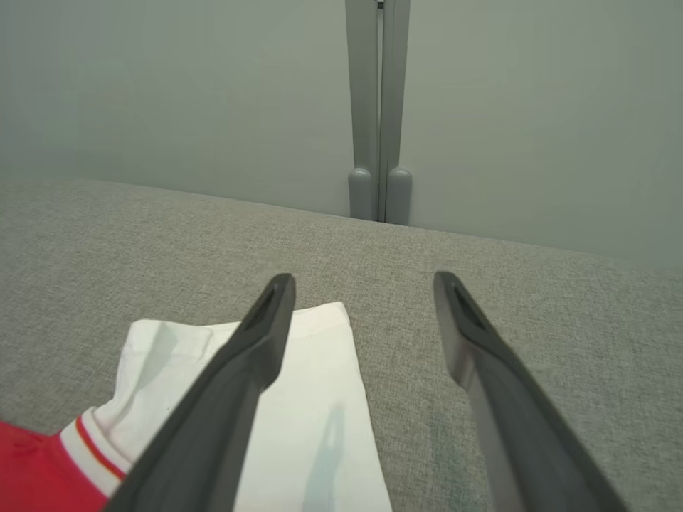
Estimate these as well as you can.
[request] Which is closer to where the photo was taken from, the bare pale partition wall seen at (144, 86) or the point at (411, 466)? Answer in a sentence.
[reply] The nearer one is the point at (411, 466).
[request] Depth difference? the point at (627, 173) vs. the point at (453, 491). Report lengths in centimeters. Tell me briefly.
[reply] Approximately 26.7 cm.
[request] Is it the case that the point at (396, 362) lies farther from the camera than the grey joint post seen at (365, 107)? Write 1 for yes and 0 for no.
[reply] 0
[request] The point at (657, 333) or the point at (405, 146): which one is farther away from the camera? Answer in a sentence.
[reply] My answer is the point at (405, 146).
[request] From where this photo was taken, how far away is the point at (110, 35) (centimeters)? Tell me briefly.
[reply] Depth: 46.7 cm.
